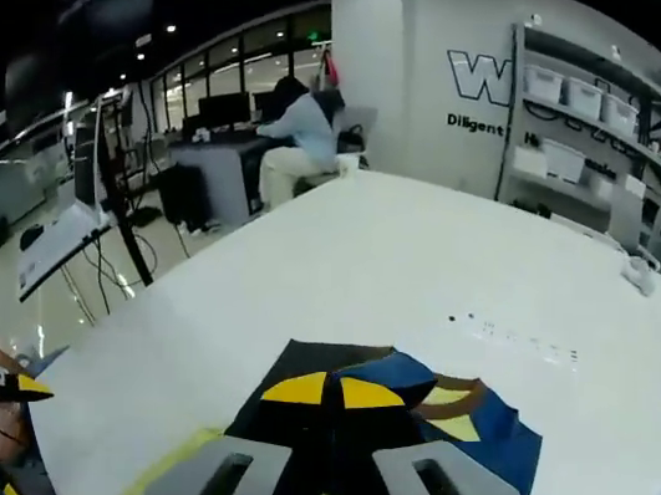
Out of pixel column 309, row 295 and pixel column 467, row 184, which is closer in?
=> That would be pixel column 309, row 295.
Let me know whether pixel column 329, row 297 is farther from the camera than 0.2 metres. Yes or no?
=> Yes
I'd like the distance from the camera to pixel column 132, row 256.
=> Depth: 0.59 metres.
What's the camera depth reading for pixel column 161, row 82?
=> 4.16 metres from the camera.
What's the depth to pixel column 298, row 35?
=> Around 2.65 metres.
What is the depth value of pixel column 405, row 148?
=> I'd estimate 2.23 metres.
